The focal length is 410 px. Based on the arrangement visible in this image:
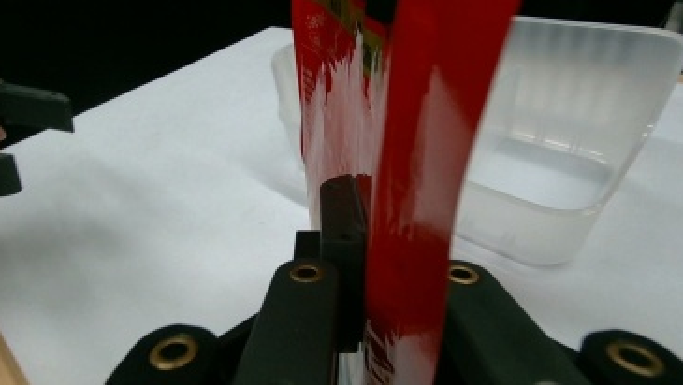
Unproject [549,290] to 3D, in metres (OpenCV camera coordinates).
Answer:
(0.113, 0.053, 0.224)

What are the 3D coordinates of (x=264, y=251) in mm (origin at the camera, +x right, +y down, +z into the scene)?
(-52, 39, 270)

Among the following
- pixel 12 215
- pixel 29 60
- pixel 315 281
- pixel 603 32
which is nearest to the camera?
pixel 315 281

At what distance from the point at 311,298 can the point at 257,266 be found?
20.0 centimetres

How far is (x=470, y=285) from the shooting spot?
0.074 m

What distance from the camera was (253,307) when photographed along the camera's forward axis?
9.31 inches

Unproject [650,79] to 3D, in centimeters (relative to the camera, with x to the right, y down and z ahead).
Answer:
(18.7, -6.9, 25.4)

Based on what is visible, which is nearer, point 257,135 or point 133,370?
point 133,370

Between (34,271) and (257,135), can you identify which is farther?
(257,135)

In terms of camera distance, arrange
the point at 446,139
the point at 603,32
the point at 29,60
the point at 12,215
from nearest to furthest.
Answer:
1. the point at 446,139
2. the point at 603,32
3. the point at 12,215
4. the point at 29,60

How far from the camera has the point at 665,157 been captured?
29.9cm

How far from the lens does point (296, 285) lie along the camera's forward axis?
72 mm

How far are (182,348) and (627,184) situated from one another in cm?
31.2

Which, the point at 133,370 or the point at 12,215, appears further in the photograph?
the point at 12,215

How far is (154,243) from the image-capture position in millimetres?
286

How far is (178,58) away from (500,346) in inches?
52.85

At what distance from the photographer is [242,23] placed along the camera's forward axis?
4.485 ft

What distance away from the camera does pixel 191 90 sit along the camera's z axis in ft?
1.628

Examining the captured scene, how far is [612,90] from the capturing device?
278 millimetres

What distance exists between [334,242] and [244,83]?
0.451 meters

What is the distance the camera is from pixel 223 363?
6.3cm

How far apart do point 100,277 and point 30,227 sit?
0.348ft
